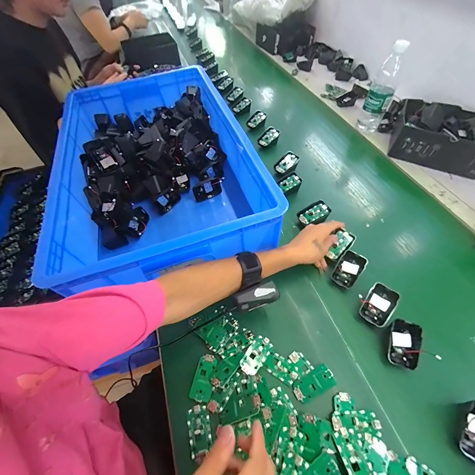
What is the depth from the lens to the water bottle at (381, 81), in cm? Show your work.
Edges: (401, 39), (366, 132)
True size across the line of sight ≈ 28.9 cm
Size in pixels = √((401 − 366)² + (132 − 39)²) = 99 px
Focal length ≈ 240 px
Depth = focal length × true size ÷ size in pixels = 240 × 28.9 ÷ 99 = 70.1 cm
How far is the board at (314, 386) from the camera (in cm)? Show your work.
Edges: (294, 396), (331, 371)
True size across the line of sight ≈ 6.7 cm
Size in pixels = √((331 − 294)² + (396 − 371)²) = 45 px
Depth = focal length × true size ÷ size in pixels = 240 × 6.7 ÷ 45 = 35.7 cm
